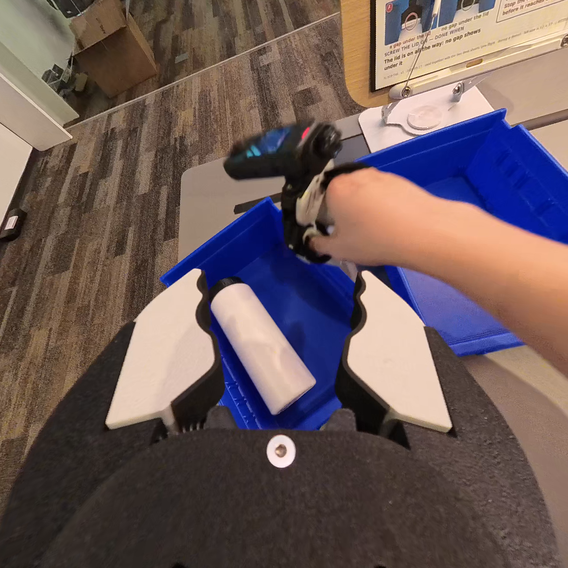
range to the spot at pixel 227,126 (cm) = 182
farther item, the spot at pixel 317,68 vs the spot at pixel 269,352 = spot at pixel 317,68
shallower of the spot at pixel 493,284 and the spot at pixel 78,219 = spot at pixel 493,284
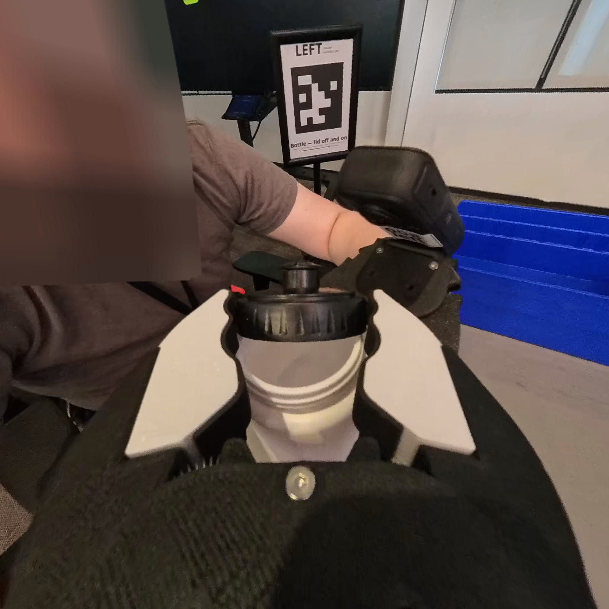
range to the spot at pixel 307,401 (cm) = 11
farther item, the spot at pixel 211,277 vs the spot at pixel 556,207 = spot at pixel 556,207
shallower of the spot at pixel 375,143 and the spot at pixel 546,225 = spot at pixel 546,225
